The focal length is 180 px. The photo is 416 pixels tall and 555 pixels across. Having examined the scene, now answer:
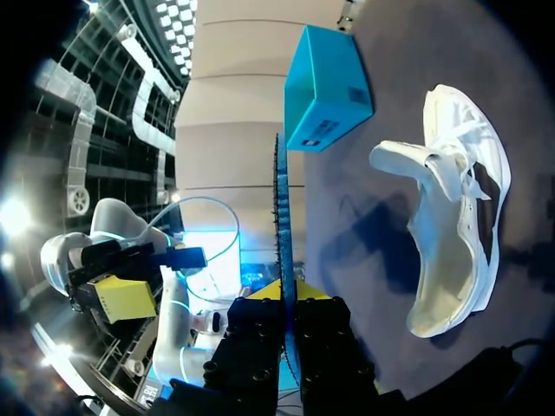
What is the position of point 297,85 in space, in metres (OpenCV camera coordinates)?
(0.034, -0.514, 0.604)

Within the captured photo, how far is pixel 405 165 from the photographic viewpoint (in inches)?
4.57

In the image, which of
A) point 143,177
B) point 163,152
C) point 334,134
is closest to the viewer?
point 334,134

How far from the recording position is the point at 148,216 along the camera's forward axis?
5.081 metres

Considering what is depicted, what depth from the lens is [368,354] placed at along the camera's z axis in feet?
1.112

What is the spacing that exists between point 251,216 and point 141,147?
5.367 metres

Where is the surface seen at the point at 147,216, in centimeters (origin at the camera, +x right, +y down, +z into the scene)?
(-497.3, 10.3, 501.4)

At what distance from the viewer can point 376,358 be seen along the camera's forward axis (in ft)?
0.990

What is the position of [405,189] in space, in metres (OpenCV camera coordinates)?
(0.207, -0.043, 0.277)

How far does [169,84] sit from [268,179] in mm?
6512

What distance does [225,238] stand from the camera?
1.829 meters

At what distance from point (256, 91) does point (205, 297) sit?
226.2 centimetres

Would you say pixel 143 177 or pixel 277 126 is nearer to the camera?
pixel 277 126

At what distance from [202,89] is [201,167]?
955 millimetres

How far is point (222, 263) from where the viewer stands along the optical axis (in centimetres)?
174.2

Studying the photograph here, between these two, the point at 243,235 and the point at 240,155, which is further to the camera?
the point at 243,235

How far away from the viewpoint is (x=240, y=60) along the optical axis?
153.3 centimetres

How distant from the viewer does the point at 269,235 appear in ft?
6.672

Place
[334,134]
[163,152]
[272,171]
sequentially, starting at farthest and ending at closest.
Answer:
[163,152] → [272,171] → [334,134]

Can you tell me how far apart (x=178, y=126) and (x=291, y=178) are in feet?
4.443

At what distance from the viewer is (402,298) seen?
27.0cm

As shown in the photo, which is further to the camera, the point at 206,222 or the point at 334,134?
the point at 206,222

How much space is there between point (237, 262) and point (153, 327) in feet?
18.915
